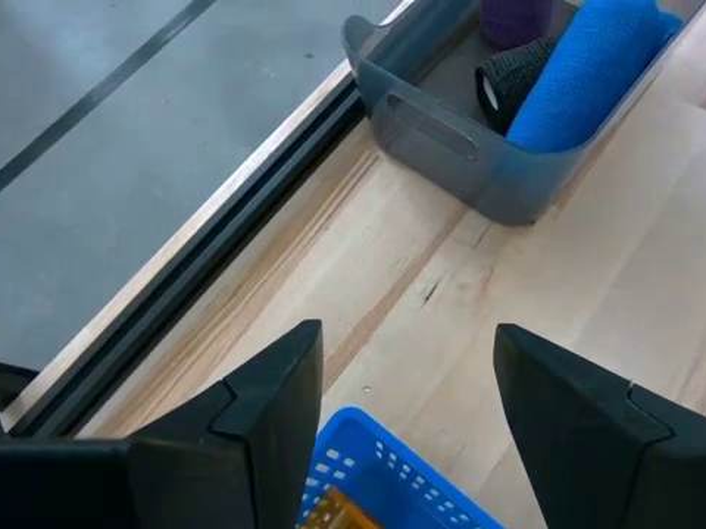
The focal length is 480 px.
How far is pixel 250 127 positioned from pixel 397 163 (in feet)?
4.079

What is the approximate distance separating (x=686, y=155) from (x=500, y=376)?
0.858ft

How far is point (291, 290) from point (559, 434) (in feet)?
0.699

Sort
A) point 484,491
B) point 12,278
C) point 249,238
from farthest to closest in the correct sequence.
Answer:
1. point 12,278
2. point 249,238
3. point 484,491

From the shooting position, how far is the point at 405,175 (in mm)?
299

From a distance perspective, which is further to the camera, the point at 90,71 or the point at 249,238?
the point at 90,71

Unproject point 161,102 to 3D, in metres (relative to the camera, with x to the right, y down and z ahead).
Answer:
(-0.620, -0.525, 1.554)

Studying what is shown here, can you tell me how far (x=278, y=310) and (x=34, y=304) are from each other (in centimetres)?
133.1

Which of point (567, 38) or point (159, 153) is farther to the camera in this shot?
point (159, 153)

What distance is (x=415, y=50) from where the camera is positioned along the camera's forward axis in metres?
0.321

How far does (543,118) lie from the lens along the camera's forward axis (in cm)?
23.9

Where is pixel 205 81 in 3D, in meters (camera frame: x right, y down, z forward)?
(-0.480, -0.596, 1.562)

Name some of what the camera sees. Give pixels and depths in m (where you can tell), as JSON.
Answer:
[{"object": "purple roll", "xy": [524, 18]}, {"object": "blue roll", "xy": [583, 74], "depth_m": 0.234}]

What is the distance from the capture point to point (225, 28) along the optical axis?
165.4cm

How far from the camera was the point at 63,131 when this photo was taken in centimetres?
156.5

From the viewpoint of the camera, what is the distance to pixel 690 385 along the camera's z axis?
229 mm

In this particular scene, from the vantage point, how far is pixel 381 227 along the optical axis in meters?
0.287

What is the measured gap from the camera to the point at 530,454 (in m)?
0.088
